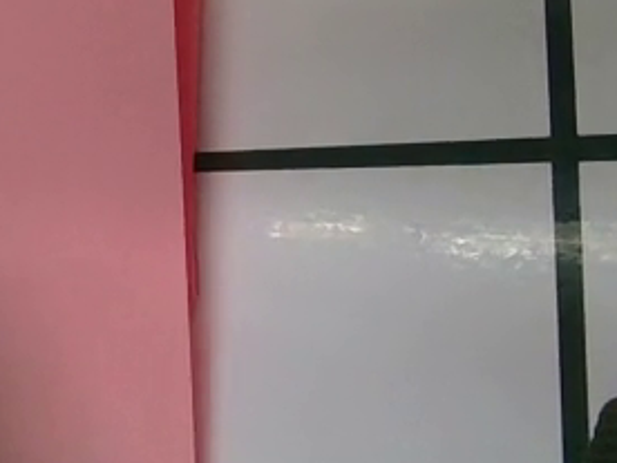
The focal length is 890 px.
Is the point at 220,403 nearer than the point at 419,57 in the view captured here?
No

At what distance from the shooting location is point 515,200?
147mm

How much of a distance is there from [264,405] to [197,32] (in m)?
0.074

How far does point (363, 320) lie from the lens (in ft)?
0.528

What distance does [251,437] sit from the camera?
17.4cm

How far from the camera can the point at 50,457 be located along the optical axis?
0.201m

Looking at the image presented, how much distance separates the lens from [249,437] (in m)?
0.174

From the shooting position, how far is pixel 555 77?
0.466 feet

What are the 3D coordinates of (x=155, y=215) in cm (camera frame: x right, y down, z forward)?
(-3.2, -0.3, 18.4)

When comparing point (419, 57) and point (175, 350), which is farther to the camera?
point (175, 350)

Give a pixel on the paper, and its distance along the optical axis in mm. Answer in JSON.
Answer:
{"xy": [45, 251], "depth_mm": 200}

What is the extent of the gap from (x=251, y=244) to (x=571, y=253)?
0.191 feet

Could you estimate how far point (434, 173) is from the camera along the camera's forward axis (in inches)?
6.01

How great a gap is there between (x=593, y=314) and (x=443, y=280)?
0.92 inches

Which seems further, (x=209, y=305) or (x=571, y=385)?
(x=209, y=305)

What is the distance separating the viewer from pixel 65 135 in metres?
0.196

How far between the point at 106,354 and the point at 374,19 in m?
0.092

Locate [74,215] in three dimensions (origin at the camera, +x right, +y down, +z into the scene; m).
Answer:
(-0.053, -0.003, 0.195)
